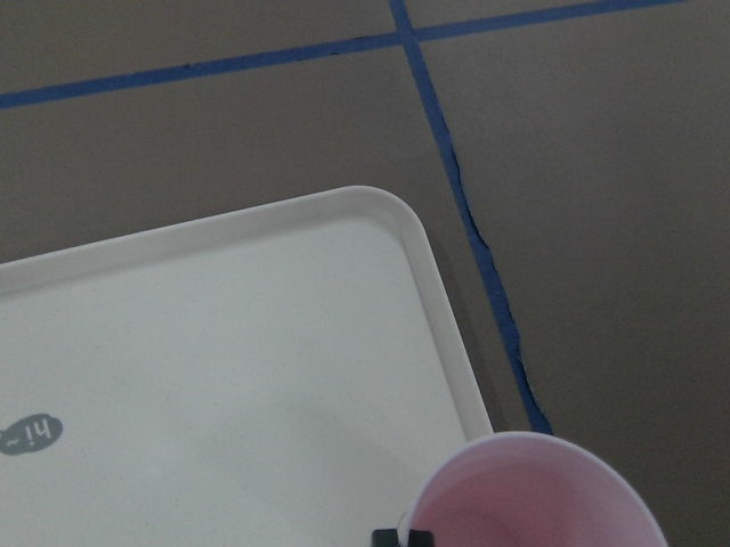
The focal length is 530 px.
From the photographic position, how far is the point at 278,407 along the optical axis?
9.94 inches

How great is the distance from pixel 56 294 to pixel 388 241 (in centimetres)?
16.9

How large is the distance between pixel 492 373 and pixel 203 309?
0.15 m

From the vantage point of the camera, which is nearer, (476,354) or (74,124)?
(476,354)

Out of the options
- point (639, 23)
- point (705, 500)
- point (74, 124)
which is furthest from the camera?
point (639, 23)

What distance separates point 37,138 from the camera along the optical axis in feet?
0.95

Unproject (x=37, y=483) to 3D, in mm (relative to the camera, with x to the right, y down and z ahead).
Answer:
(-146, 92, 234)

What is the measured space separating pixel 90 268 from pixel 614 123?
12.10 inches

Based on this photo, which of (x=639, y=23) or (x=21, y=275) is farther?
(x=639, y=23)

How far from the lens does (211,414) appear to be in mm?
249

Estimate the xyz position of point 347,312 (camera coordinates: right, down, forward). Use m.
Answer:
(-0.009, 0.018, 0.270)

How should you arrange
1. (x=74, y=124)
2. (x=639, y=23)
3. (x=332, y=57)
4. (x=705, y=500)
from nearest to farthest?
(x=705, y=500) → (x=74, y=124) → (x=332, y=57) → (x=639, y=23)

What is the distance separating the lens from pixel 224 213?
284 mm

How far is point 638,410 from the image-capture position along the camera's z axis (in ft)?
0.88

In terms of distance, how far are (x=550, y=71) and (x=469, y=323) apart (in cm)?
17.3

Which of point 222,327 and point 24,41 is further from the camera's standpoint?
point 24,41

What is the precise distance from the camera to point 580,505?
0.18 meters

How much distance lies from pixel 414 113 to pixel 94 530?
26.7cm

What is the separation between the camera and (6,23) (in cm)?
31.1

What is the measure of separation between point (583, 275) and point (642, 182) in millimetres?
73

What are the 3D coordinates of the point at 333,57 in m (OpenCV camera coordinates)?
(-0.019, -0.133, 0.321)

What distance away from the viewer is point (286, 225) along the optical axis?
0.922ft

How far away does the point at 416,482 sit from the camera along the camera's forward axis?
0.808ft
